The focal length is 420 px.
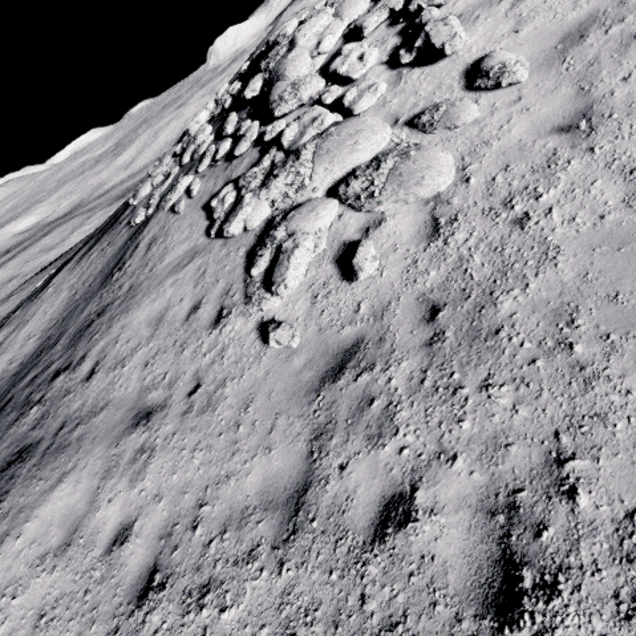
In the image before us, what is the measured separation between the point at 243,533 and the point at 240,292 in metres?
4.13

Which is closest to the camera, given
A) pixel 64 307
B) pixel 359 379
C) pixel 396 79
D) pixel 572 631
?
pixel 572 631

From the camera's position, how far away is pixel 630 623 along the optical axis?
10.3ft

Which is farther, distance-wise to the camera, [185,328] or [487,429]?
[185,328]

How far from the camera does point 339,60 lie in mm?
9560

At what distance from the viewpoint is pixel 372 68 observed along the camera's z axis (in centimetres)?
913

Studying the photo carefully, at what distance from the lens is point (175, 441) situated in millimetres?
6672

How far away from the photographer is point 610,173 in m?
5.08

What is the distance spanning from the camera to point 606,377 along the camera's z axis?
3997 mm

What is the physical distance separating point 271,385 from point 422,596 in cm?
315

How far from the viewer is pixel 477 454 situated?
13.8 ft

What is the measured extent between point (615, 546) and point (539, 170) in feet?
13.8

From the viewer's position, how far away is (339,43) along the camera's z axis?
10628 mm

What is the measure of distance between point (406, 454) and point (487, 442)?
789mm

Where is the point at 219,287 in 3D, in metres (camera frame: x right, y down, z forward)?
(-2.03, -0.65, 8.46)

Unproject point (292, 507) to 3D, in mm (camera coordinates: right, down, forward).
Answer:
(-309, 2075, 4912)

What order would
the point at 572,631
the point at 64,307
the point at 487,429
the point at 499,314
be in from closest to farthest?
the point at 572,631 < the point at 487,429 < the point at 499,314 < the point at 64,307

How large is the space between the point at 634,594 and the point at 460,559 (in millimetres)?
1117

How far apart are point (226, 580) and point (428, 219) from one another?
17.1 ft

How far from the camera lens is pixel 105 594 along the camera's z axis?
18.4ft

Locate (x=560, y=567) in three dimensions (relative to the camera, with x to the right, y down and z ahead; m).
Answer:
(1.74, 1.79, 3.46)

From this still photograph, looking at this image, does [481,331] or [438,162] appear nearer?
[481,331]

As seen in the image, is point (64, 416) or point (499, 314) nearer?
point (499, 314)
